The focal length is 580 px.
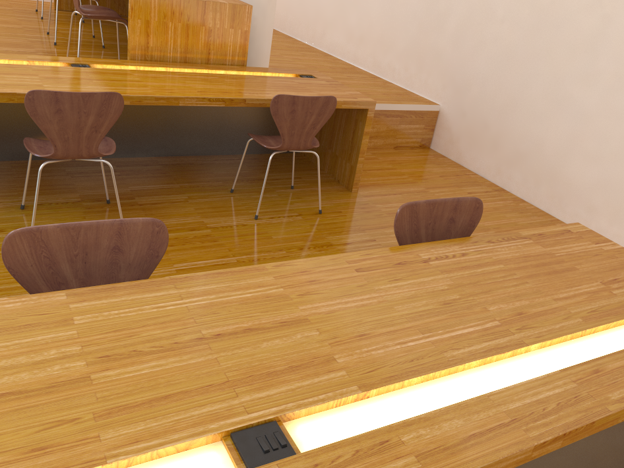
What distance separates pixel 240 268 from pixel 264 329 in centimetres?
26

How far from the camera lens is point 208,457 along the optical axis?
1.01 m

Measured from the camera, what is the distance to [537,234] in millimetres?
2060

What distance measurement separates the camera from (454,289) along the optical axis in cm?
162

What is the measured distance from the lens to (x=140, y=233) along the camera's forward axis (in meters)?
1.52

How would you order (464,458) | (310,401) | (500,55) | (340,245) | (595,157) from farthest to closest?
(500,55) → (595,157) → (340,245) → (310,401) → (464,458)

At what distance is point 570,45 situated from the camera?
3744 millimetres

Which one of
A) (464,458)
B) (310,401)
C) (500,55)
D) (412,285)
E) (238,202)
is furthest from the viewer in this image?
(500,55)

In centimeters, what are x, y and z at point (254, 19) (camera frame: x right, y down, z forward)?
(-41, -154, 419)

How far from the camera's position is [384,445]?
42.0 inches

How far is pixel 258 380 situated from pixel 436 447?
0.36 metres

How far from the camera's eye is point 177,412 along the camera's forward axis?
41.8 inches

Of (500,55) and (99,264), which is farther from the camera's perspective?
(500,55)

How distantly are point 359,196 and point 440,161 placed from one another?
126 cm

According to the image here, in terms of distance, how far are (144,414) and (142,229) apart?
59 cm

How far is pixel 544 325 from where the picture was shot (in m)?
1.52

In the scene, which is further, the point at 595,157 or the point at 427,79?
the point at 427,79

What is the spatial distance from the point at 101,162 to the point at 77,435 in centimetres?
219

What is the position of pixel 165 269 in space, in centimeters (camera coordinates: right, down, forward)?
(-65, 16, 261)

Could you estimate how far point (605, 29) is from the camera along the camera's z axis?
3.53 m

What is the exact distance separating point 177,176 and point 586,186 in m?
2.59

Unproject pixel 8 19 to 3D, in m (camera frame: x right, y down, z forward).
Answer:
(-2.66, -1.89, 5.15)

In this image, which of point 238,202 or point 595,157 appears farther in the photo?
point 595,157
